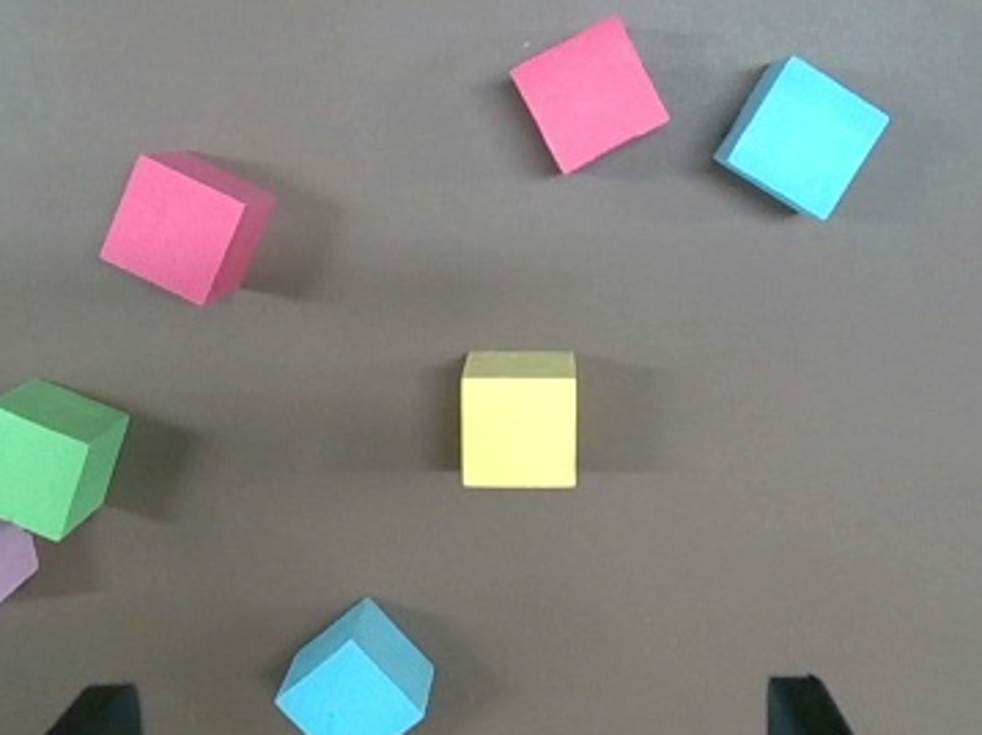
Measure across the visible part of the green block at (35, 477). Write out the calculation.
Real size ≈ 7.8 cm
Edges: (18, 524), (68, 391)
Apparent size = sqrt((68 - 18)^2 + (524 - 391)^2) = 142 px
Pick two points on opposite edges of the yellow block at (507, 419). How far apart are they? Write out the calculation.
Real size ≈ 5.8 cm
Edges: (462, 419), (574, 419)
Apparent size = 574 - 462 = 112 px
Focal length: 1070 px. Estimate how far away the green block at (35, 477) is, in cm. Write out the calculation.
Depth = focal length * real size / apparent size = 1070 * 7.8 / 142 = 58.8 cm
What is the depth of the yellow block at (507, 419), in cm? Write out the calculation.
Depth = focal length * real size / apparent size = 1070 * 5.8 / 112 = 55.4 cm
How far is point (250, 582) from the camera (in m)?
0.64
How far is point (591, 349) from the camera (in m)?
0.60
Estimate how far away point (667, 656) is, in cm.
63.4
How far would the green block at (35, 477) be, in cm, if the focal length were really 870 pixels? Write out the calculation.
Depth = focal length * real size / apparent size = 870 * 7.8 / 142 = 47.8 cm
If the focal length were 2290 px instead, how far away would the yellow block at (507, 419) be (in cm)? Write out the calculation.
Depth = focal length * real size / apparent size = 2290 * 5.8 / 112 = 118.6 cm
